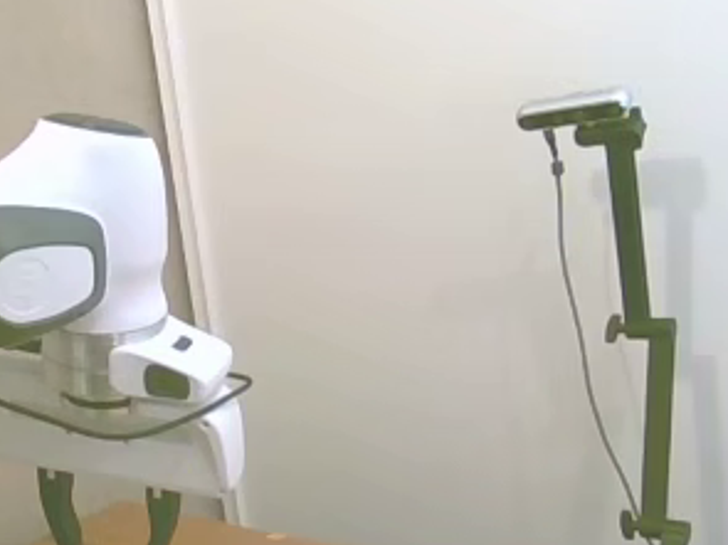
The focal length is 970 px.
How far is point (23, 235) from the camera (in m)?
0.55
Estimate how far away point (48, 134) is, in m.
0.59
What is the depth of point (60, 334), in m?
0.64
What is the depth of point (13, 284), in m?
0.56
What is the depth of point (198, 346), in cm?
67.2
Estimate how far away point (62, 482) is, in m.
0.73
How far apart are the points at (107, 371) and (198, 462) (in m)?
0.10
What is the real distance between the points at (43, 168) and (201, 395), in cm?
17.7
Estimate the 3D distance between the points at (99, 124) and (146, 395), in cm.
18.1
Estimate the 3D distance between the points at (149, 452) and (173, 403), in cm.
5.3
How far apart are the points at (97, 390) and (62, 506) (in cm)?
13.1
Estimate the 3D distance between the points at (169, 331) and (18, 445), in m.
0.15
